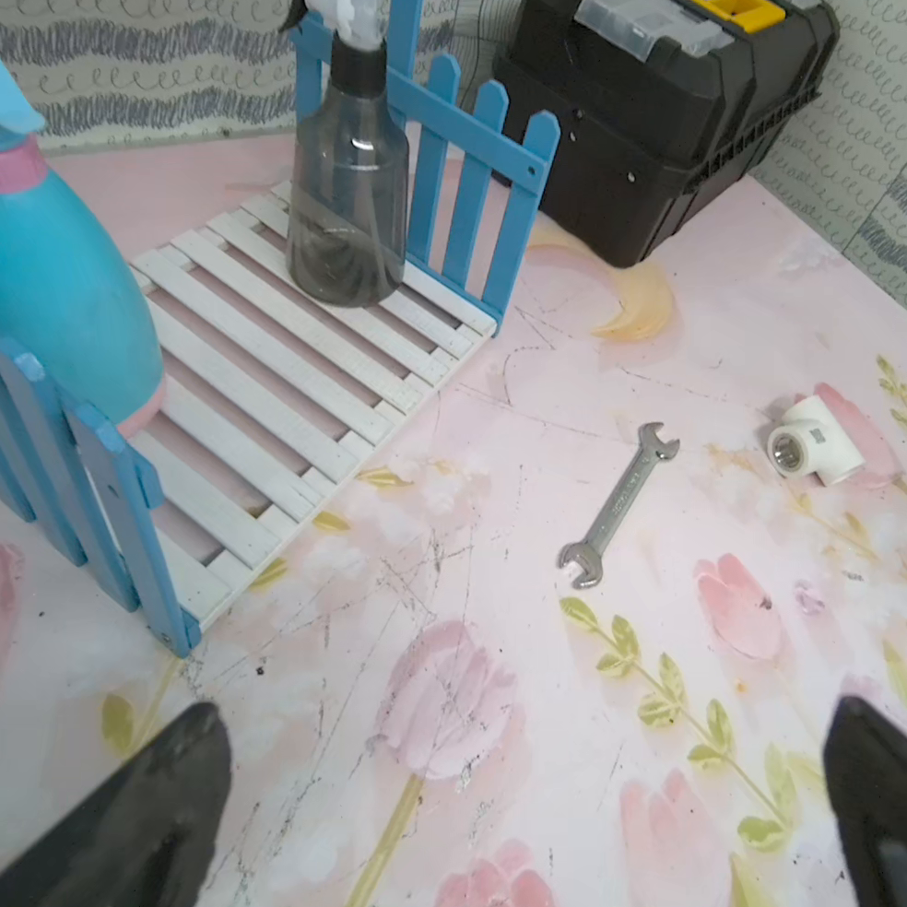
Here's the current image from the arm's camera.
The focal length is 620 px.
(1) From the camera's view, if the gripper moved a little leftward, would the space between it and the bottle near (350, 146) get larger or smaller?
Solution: smaller
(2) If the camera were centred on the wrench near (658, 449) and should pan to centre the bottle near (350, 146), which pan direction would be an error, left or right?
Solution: right
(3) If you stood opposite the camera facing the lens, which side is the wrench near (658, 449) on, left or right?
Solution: left
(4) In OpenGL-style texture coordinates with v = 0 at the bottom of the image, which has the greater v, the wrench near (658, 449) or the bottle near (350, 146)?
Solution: the bottle
